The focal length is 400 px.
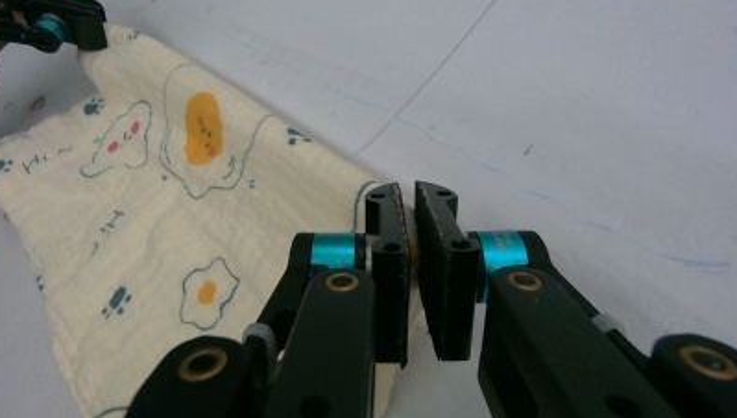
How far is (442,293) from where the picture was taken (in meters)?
0.08

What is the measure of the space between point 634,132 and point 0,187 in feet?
1.10

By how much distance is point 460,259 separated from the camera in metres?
0.08

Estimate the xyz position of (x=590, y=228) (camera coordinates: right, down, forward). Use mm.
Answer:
(66, 6, 120)

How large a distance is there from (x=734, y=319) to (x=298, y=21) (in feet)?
0.74

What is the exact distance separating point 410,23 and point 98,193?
0.19 metres

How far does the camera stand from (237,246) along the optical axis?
0.17 meters

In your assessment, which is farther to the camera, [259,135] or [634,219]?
[259,135]

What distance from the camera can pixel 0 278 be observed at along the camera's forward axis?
22.8 cm

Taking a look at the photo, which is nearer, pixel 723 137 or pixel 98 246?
pixel 723 137

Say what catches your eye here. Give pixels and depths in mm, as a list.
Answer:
- cloth [157, 204]: 201 mm

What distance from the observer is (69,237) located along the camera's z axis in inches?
8.38

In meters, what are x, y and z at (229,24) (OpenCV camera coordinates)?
(-0.089, -0.118, 0.254)

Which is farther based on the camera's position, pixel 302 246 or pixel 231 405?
pixel 302 246

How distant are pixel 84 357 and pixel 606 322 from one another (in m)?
0.20

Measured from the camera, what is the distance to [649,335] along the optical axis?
4.07 inches

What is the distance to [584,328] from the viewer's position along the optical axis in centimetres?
5.8

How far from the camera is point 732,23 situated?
0.13 metres
